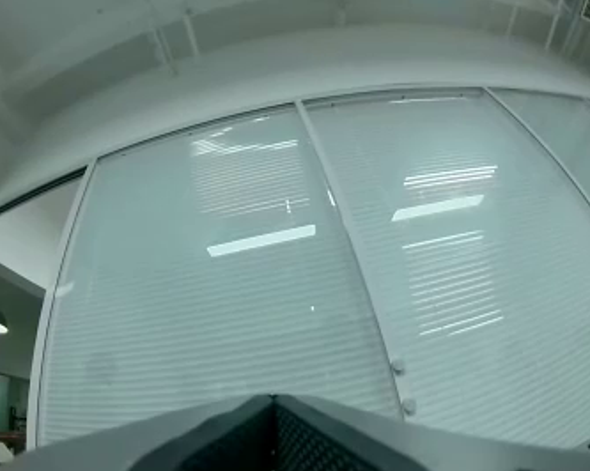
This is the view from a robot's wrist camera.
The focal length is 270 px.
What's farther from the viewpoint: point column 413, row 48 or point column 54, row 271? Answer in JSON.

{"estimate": "point column 413, row 48"}

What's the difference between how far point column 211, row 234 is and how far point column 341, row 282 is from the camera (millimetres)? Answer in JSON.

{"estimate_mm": 108}

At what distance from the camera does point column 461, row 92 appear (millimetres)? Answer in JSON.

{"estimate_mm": 1274}

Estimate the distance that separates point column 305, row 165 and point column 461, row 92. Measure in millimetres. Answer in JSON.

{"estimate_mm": 1062}

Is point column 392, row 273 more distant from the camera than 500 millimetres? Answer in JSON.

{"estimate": true}

